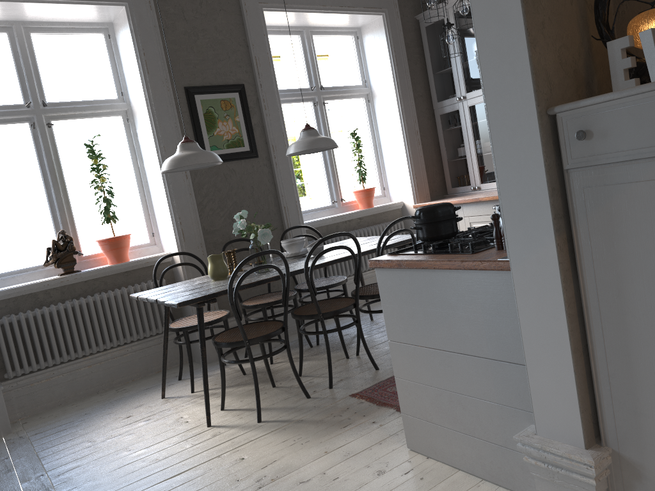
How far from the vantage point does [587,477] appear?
5.44 feet

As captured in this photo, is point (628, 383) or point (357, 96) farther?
point (357, 96)

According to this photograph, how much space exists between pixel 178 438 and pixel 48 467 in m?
0.68

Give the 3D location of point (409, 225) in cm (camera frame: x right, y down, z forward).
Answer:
(61, -21, 597)

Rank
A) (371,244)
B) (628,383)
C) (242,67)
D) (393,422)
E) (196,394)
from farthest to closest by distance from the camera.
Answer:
(242,67) → (371,244) → (196,394) → (393,422) → (628,383)

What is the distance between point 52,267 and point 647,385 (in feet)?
13.2

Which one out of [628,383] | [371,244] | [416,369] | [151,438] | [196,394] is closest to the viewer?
[628,383]

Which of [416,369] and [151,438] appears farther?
[151,438]

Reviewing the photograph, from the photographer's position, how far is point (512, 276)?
5.76 ft

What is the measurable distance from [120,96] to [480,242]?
3.52m

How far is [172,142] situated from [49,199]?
39.0 inches

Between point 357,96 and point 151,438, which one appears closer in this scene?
point 151,438

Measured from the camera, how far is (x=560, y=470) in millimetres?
1728

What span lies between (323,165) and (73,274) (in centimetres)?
255

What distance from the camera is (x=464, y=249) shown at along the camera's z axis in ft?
7.25

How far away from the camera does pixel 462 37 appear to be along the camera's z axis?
548 centimetres

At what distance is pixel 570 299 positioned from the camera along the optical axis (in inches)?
64.4

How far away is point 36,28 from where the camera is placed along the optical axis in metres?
4.19

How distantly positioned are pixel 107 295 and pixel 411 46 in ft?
12.5

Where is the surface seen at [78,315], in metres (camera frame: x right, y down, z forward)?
(-1.96, 0.50, 4.06)

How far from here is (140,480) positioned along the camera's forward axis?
2.66 m

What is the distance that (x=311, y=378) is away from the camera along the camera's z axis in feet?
12.0

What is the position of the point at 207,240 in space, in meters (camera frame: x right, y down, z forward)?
(-1.15, -0.04, 4.52)
